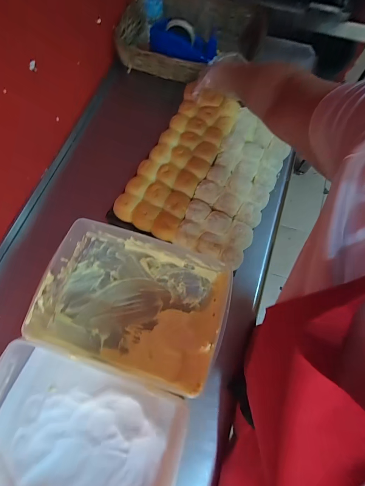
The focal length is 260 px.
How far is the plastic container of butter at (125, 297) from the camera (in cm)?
52.7
